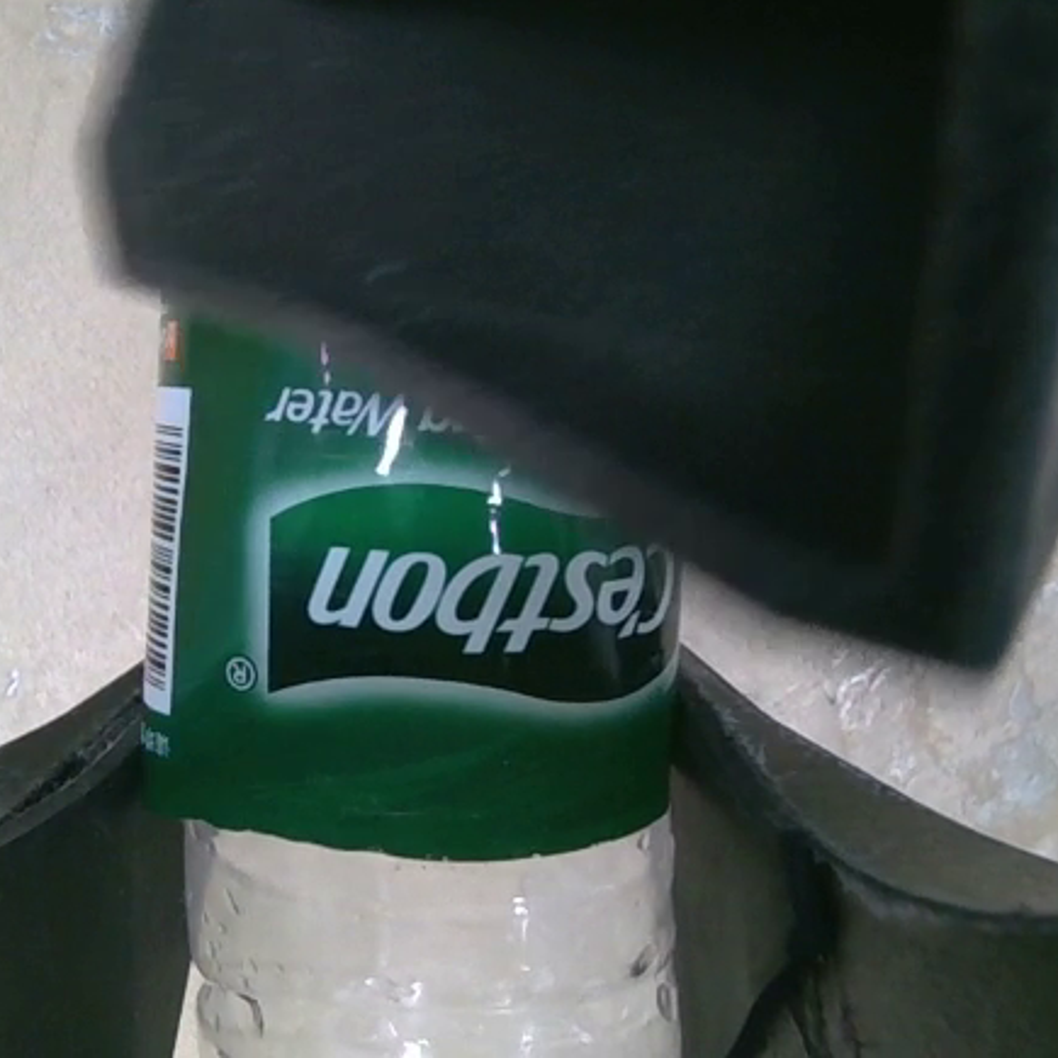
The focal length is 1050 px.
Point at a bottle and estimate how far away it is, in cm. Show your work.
Position in the image: (409, 662)
Edge pixels: (144, 687), (672, 687)
Size in the image = 672 - 144 = 528 px
Actual size ≈ 5.1 cm
Distance = focal length * actual size / size in the image = 1050 * 5.1 / 528 = 10.1 cm
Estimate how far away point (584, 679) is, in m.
0.095
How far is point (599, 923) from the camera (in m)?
0.098
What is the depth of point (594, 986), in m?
0.098
